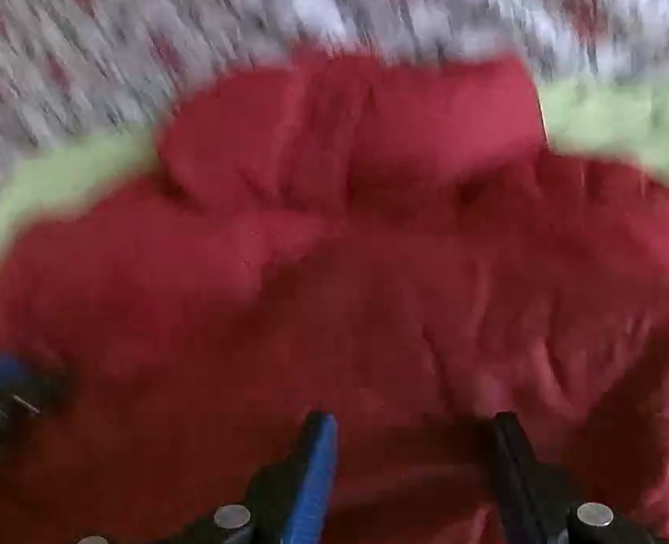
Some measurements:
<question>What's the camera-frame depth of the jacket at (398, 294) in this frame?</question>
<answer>about 0.157 meters</answer>
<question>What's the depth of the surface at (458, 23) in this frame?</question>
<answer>about 0.309 meters</answer>
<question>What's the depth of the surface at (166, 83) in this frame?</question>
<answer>about 0.406 meters</answer>
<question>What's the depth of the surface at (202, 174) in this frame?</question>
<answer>about 0.293 meters</answer>
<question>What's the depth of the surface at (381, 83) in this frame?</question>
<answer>about 0.261 meters</answer>
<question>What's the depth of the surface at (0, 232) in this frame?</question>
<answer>about 0.428 meters</answer>
